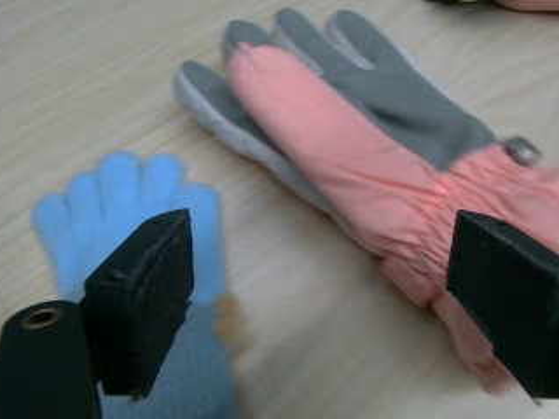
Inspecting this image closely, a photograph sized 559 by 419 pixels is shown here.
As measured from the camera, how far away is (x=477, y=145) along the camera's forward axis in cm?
15.4

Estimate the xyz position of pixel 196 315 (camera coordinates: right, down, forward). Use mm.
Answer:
(-32, 41, 148)

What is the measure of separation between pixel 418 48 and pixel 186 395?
0.773 ft

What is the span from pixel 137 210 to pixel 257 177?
6.0cm

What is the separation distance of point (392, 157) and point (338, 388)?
0.091 metres

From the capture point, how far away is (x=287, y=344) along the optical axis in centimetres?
15.3

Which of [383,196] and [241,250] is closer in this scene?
[383,196]

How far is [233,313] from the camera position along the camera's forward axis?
16.0cm

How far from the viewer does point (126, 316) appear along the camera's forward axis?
67 millimetres

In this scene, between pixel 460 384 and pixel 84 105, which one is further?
pixel 84 105

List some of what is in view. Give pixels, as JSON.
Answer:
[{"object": "small blue glove", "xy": [131, 224]}]

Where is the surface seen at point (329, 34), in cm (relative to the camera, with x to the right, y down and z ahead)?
(2.9, -10.0, 21.5)

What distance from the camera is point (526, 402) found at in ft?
0.456

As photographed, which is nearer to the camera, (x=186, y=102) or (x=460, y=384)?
(x=460, y=384)

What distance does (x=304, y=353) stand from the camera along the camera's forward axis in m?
0.151

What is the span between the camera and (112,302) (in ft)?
0.219

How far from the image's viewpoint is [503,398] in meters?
0.140
